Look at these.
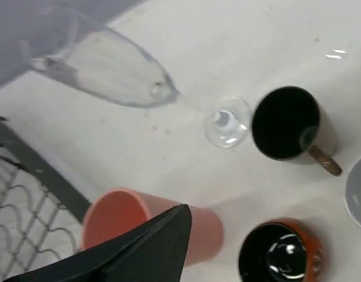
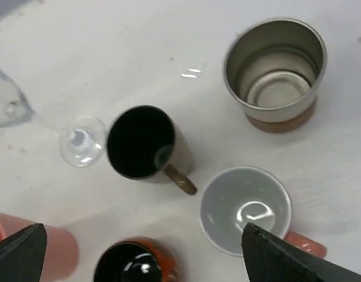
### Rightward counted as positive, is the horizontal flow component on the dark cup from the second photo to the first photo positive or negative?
Positive.

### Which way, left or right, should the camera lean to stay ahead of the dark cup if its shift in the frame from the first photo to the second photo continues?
Left.

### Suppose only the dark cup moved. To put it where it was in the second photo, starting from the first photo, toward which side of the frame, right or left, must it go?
Left.

